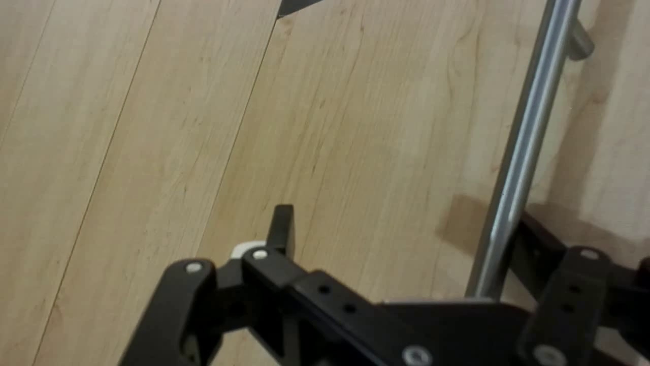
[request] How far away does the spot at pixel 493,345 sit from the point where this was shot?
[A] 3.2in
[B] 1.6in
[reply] [A] 3.2in
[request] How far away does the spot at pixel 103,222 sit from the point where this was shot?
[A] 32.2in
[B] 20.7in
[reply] [B] 20.7in
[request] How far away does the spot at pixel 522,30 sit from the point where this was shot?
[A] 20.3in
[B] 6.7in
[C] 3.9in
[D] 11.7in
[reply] [D] 11.7in
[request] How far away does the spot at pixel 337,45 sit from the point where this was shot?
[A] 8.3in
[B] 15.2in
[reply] [B] 15.2in
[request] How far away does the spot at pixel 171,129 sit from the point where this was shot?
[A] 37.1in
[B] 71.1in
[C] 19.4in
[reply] [C] 19.4in
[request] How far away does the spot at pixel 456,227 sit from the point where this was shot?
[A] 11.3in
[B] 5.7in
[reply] [A] 11.3in
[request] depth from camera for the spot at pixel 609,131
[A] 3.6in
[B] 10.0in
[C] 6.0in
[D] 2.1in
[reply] [B] 10.0in
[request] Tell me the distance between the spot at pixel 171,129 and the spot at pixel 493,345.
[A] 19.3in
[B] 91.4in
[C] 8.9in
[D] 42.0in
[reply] [A] 19.3in
